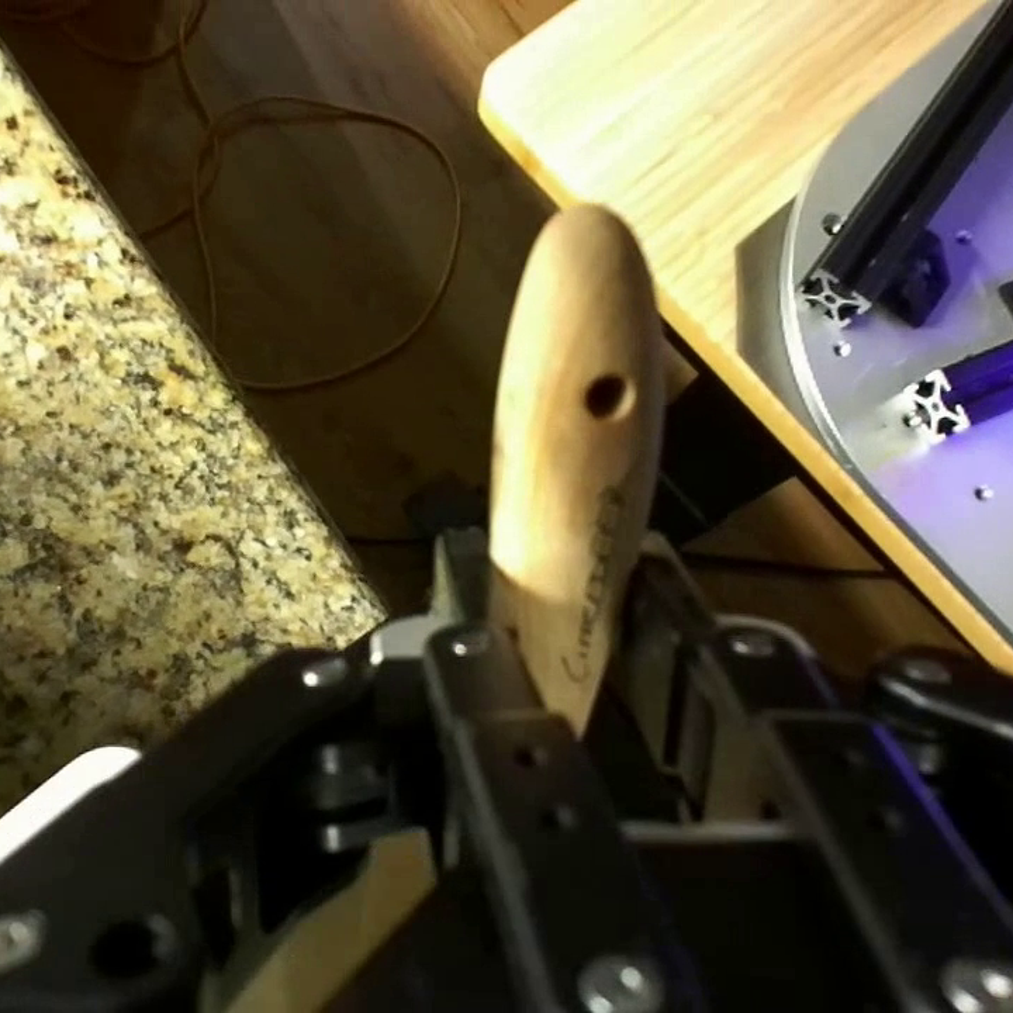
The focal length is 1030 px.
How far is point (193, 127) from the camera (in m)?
1.426
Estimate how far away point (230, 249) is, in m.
1.387
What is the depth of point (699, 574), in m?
1.328
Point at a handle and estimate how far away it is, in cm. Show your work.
Location: (583, 370)
Edges: (492, 457), (655, 475)
Apparent span = √((655 − 492)² + (475 − 457)²) = 164 px
Actual span ≈ 2.3 cm
Distance = focal length × actual span ÷ apparent span = 1030 × 2.3 ÷ 164 = 14.4 cm
